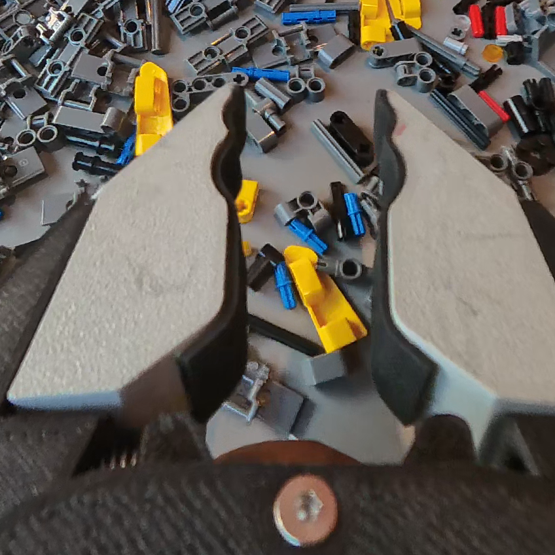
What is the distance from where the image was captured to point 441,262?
0.268ft

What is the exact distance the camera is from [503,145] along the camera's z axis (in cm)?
19.6

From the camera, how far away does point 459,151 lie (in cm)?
10.0

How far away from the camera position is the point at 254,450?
18.1 cm

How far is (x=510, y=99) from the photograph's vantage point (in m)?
0.19

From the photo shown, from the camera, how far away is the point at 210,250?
0.09m

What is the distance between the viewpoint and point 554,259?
0.265 ft

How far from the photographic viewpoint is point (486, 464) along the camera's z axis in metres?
0.07

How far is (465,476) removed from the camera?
0.06 m
